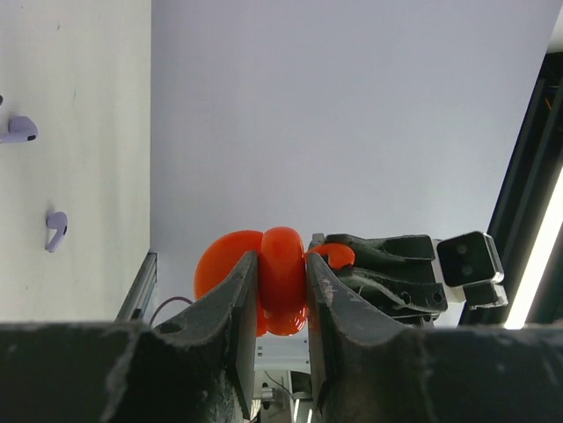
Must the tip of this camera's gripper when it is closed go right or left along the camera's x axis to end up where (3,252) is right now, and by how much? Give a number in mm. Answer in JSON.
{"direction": "left", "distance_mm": 179}

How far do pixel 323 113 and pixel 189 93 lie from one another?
0.966 ft

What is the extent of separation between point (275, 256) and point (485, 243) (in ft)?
0.711

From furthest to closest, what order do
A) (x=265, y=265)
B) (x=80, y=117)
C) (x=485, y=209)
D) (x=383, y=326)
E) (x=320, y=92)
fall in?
(x=485, y=209) > (x=320, y=92) > (x=80, y=117) > (x=265, y=265) > (x=383, y=326)

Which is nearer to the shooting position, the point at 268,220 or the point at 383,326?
the point at 383,326

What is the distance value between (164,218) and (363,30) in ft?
2.003

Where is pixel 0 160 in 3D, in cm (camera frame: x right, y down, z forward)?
(-17.7, -3.1, 20.9)

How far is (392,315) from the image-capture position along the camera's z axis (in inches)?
9.87

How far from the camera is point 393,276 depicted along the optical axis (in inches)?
10.05

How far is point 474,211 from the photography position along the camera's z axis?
925 mm

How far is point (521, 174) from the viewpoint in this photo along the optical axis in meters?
2.096

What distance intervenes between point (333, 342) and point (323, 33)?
2.541 ft

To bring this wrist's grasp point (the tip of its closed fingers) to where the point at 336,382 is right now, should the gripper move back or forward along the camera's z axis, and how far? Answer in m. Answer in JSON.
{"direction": "back", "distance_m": 0.078}

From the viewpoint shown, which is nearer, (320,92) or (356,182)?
(320,92)

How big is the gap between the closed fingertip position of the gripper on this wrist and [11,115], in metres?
0.204

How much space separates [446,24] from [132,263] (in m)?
0.828

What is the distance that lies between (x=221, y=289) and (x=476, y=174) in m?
0.953

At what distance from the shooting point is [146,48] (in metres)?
0.598

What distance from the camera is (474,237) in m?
0.284

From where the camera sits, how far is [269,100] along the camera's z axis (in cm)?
75.2

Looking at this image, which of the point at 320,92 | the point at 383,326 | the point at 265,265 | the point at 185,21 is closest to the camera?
the point at 383,326

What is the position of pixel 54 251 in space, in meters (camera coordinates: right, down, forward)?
(-0.190, 0.033, 0.277)

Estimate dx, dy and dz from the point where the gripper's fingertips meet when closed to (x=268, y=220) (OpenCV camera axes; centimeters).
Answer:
(-4.2, 0.5, 68.6)

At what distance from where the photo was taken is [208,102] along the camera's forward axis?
732mm

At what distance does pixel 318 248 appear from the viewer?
19.9cm

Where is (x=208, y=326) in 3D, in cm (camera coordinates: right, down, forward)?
(-1.7, 2.5, 7.3)

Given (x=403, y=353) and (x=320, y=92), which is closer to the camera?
(x=403, y=353)
